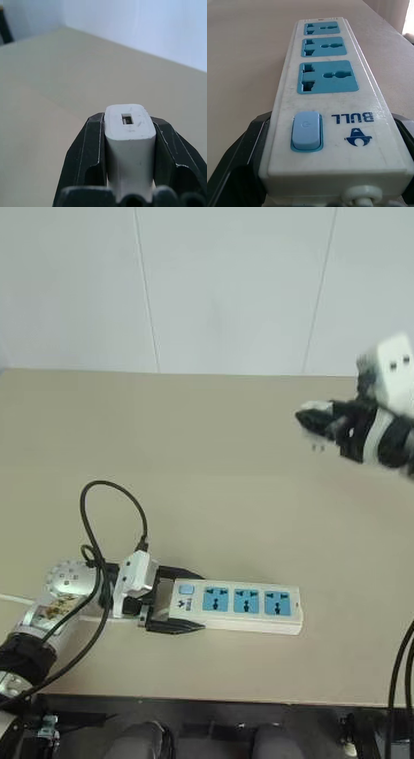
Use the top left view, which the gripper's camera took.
the white charger at (130, 142) depth (from camera) ... 0.07 metres
pixel (125, 184) z distance from camera ... 0.08 metres
straight-line distance pixel (125, 184) to the white charger at (130, 142) ... 0.02 metres
pixel (130, 132) camera distance ... 0.07 metres
the small rectangular port at (126, 118) depth estimate ... 0.08 metres
